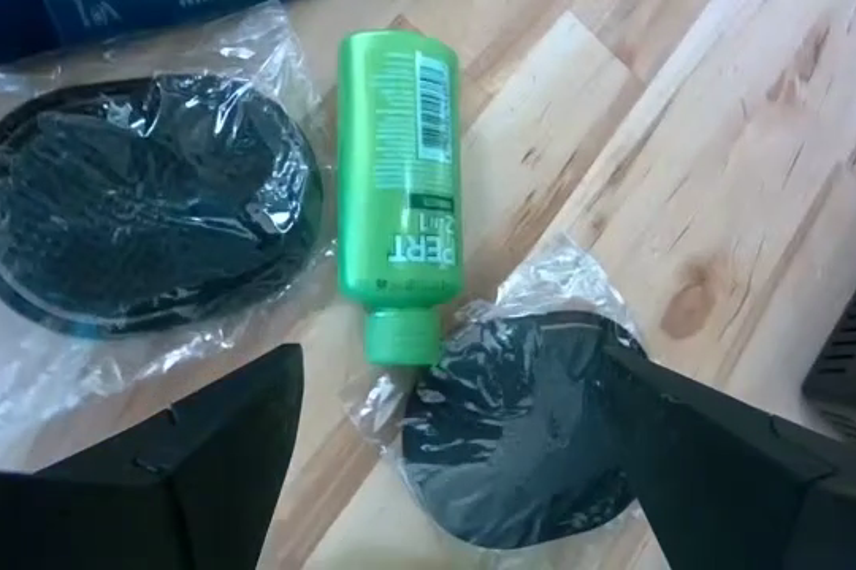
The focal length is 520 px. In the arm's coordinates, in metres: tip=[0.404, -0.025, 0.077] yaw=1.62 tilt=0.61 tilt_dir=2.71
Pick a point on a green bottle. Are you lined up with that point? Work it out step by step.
Green bottle: at (400, 181)
Where the gripper would land if lowered straight down: (382, 381)
Gap right in the picture: about -0.003 m
Gap up in the picture: about 0.054 m
Picture right, in the arm's axes = (cos(yaw), sin(yaw)) = (cos(1.62), sin(1.62)) = (-0.049, 0.999)
Picture up, in the arm's axes = (-sin(yaw), cos(yaw)) = (-0.999, -0.049)
Move = gap right * picture right + gap up * picture up = -0.003 * (-0.049, 0.999) + 0.054 * (-0.999, -0.049) = (-0.054, -0.006) m
Target = tip + move = (0.404, -0.025) + (-0.054, -0.006) = (0.350, -0.031) m
Length of the move = sqrt((-0.054)^2 + (-0.006)^2) = 0.054 m
Lined up (within 0.02 m)? 0.054 >= 0.02, so no
